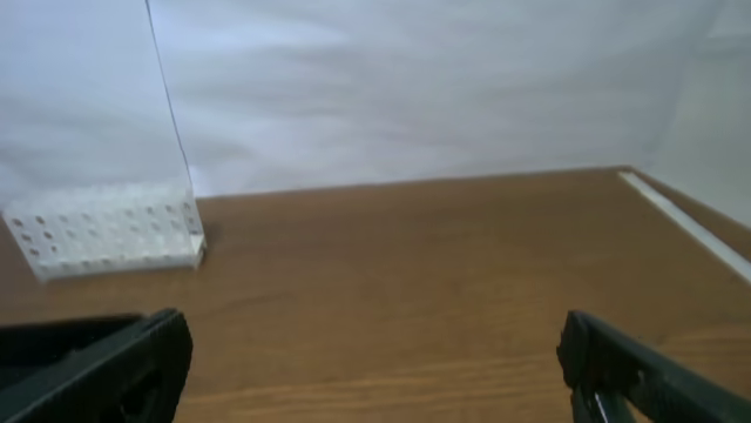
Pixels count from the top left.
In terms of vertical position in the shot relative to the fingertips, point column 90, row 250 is further up.
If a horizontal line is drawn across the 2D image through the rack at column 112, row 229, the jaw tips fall below it.
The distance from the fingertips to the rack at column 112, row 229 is 45 centimetres.
